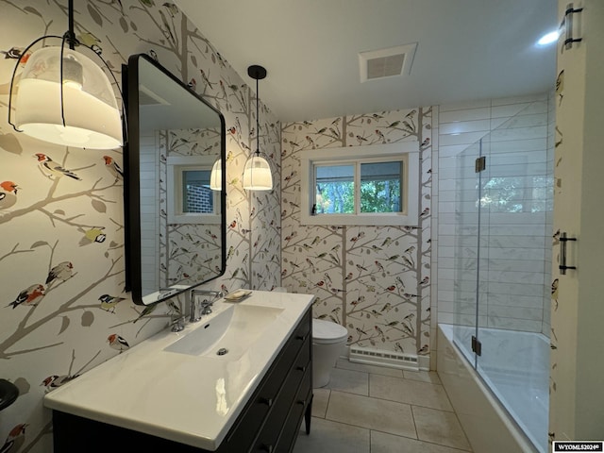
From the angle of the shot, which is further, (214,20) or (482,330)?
(482,330)

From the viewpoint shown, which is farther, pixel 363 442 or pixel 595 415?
pixel 363 442

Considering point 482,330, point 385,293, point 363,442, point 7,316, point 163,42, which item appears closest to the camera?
point 7,316

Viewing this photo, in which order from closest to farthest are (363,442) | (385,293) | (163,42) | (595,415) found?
(595,415)
(163,42)
(363,442)
(385,293)

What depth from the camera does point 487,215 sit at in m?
1.94

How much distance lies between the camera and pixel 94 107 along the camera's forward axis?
0.58m

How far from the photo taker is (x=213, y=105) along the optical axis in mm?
1461

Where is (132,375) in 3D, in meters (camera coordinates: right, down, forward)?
(-0.54, 0.47, 0.76)

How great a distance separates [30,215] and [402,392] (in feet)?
7.90

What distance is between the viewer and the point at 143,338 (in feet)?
3.25

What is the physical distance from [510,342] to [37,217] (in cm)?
282

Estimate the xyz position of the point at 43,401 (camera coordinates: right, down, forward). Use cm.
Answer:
(-71, 48, 66)

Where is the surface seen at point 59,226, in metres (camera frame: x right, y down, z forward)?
(-0.72, 0.00, 0.72)

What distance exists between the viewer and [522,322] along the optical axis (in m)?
1.89

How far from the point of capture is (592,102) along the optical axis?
689 mm

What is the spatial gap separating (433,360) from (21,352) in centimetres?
266

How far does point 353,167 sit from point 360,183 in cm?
19

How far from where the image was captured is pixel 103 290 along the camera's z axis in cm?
84

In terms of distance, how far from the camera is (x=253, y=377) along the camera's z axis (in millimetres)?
750

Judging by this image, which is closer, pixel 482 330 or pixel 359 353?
pixel 482 330

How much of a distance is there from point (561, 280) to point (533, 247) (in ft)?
4.69

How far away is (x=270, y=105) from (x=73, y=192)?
1770 mm

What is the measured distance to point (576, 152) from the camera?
2.35 ft
